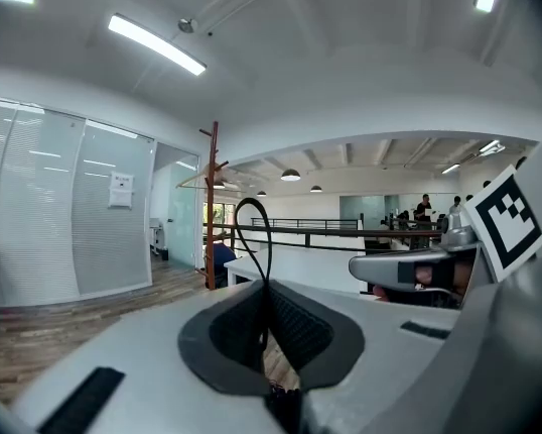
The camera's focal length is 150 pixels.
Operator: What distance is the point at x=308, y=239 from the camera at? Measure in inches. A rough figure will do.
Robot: 78 in
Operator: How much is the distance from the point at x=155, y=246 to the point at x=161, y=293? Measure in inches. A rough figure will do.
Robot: 98 in
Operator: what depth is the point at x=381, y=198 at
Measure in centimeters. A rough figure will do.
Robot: 626 cm
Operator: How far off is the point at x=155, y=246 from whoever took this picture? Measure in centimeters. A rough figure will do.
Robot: 367 cm
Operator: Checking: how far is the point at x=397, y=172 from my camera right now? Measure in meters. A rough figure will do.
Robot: 5.52 m
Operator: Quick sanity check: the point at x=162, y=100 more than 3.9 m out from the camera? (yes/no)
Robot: No
